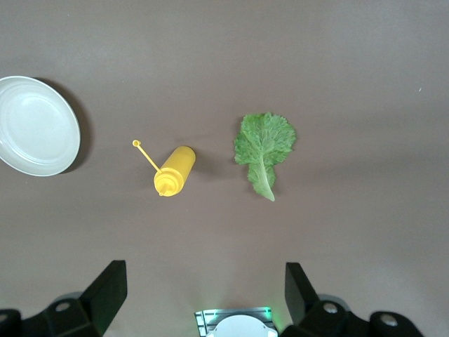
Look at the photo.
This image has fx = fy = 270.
### Suppose the yellow squeeze bottle @ (170, 177) stays put and the green lettuce leaf is blown away from it. Would the green lettuce leaf drift to the right in the photo?
yes

### Reading the camera's view from left to right, is the gripper reached before the green lettuce leaf?
yes

